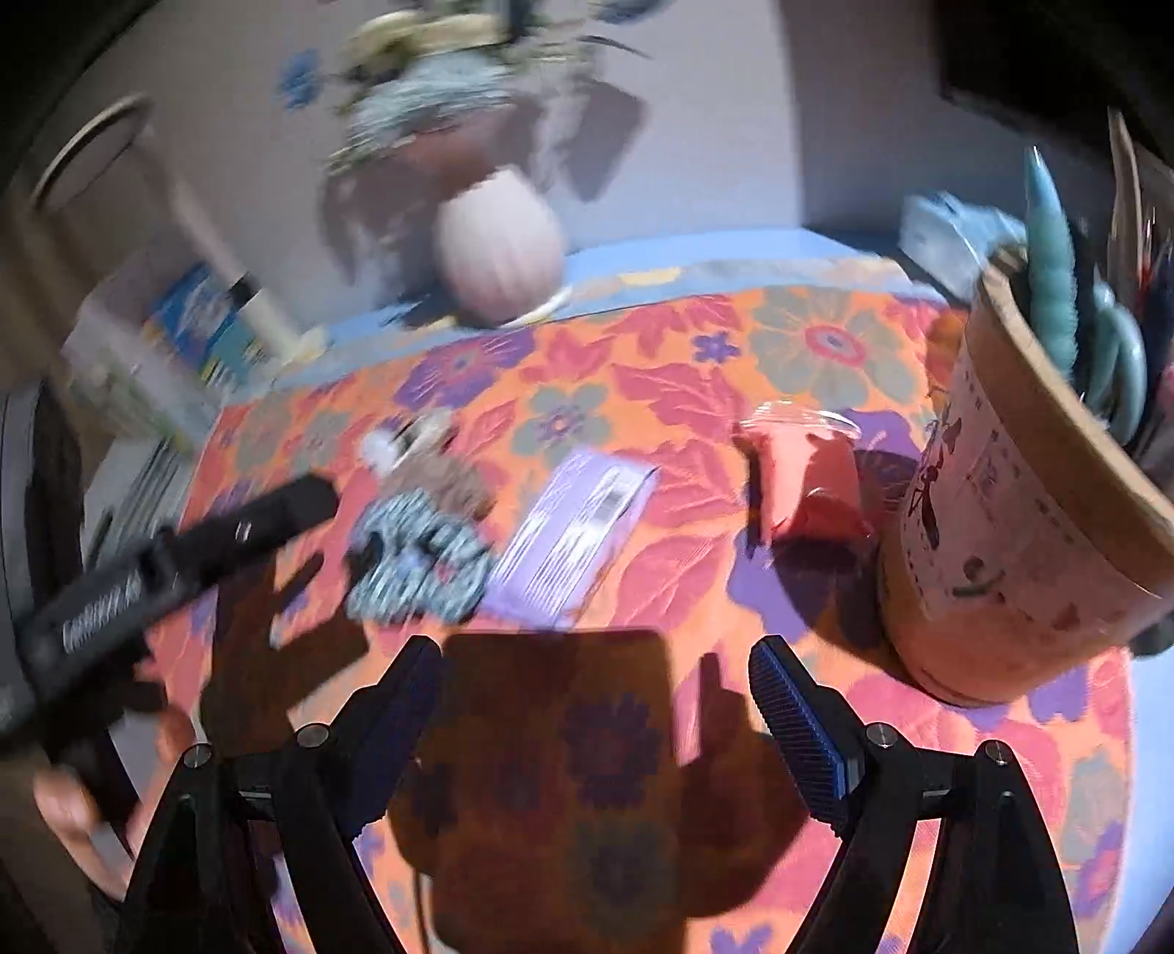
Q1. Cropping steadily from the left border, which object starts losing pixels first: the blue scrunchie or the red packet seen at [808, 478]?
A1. the blue scrunchie

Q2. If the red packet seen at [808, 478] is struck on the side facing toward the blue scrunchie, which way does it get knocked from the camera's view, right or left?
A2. right

